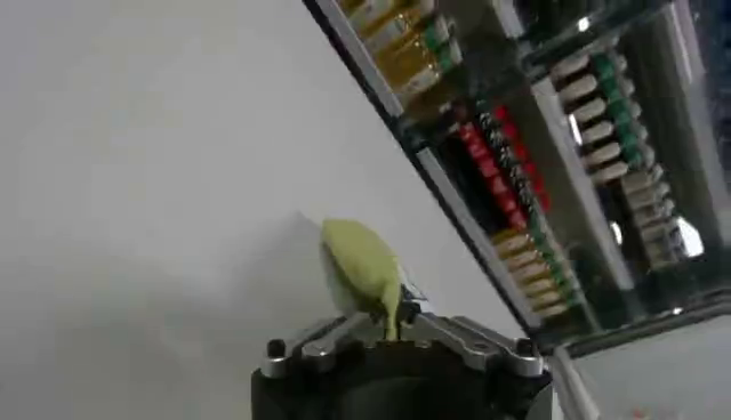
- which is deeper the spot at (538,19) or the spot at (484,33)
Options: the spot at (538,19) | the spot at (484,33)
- the spot at (484,33)
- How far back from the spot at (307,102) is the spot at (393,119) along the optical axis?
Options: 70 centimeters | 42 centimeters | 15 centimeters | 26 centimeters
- 70 centimeters
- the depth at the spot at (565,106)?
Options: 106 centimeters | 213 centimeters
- 106 centimeters
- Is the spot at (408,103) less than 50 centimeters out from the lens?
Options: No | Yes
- No
